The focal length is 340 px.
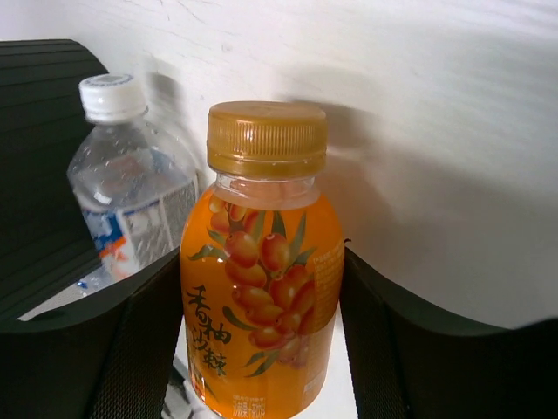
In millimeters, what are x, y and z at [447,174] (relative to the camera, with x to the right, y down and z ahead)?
(54, -13, 109)

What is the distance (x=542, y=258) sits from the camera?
101mm

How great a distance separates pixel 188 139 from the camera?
0.21 metres

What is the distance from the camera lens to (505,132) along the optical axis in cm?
9.3

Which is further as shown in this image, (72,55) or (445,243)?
(72,55)

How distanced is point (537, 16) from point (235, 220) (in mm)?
91

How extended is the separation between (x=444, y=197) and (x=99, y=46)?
0.803 feet

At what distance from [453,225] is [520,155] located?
3.1cm

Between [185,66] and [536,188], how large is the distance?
0.535ft

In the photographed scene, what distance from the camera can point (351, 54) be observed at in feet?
0.37

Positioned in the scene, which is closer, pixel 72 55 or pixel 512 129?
pixel 512 129

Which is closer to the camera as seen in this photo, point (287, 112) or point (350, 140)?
point (287, 112)

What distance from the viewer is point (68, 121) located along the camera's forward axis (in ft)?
0.75

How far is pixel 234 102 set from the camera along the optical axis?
0.397ft

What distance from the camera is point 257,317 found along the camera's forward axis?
0.10 meters

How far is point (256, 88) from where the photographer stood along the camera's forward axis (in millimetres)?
150

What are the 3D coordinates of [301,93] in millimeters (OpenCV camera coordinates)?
(9, -48, 135)

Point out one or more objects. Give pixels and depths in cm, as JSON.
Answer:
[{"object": "orange bottle", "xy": [261, 288], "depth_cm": 10.2}, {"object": "white-labelled bottle", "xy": [132, 196], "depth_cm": 18.9}]
